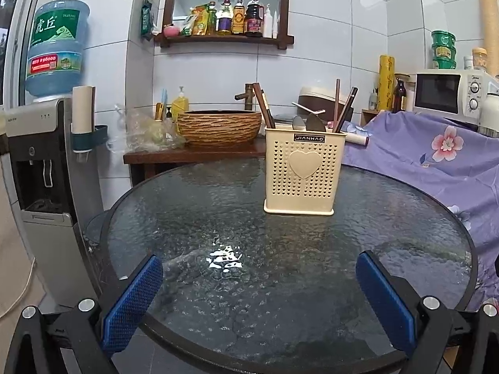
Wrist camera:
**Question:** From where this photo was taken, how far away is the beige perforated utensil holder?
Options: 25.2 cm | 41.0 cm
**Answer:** 41.0 cm

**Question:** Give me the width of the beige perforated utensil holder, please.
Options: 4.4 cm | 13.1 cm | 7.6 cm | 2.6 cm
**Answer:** 13.1 cm

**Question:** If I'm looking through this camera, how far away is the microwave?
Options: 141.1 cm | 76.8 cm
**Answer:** 76.8 cm

